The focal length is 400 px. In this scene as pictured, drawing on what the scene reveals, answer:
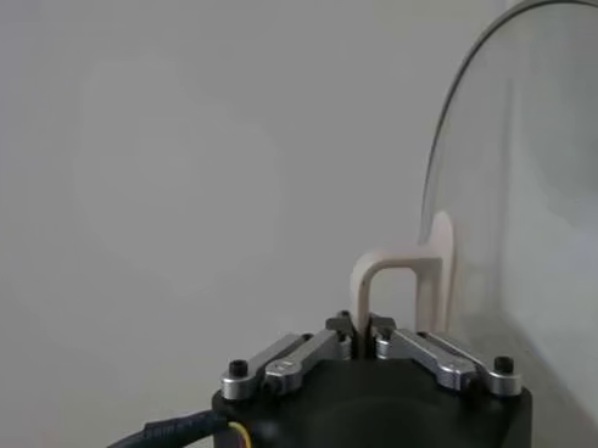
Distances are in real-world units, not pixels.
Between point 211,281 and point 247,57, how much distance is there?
350 millimetres

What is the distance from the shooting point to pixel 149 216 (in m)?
0.66

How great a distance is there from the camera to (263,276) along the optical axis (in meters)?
0.66

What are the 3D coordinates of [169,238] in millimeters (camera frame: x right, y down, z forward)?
(-205, 23, 662)

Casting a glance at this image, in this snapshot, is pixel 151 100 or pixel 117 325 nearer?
pixel 151 100

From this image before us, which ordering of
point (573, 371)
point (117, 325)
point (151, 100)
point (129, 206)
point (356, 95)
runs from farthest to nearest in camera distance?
point (117, 325)
point (129, 206)
point (151, 100)
point (356, 95)
point (573, 371)

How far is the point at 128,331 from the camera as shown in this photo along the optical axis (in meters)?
0.72

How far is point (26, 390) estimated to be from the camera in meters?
0.78

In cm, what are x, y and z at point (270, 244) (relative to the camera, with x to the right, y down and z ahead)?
(-4.3, 3.2, 63.9)

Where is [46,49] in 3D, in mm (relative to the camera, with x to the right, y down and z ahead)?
(-363, -252, 614)

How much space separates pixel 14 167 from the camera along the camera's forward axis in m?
0.67

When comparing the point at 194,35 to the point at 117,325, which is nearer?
the point at 194,35

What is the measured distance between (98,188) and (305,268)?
348mm

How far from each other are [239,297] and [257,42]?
0.39 m

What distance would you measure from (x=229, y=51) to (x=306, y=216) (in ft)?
0.85

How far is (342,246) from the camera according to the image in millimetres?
622

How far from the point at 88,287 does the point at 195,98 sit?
371 mm

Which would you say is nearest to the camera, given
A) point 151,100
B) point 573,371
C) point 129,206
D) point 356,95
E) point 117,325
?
point 573,371

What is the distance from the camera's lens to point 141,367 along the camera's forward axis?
73.3 cm

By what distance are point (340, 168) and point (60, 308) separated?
0.54 m

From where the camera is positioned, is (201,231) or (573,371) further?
(201,231)

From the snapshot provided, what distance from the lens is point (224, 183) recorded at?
62.5cm

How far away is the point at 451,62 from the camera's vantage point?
0.53m
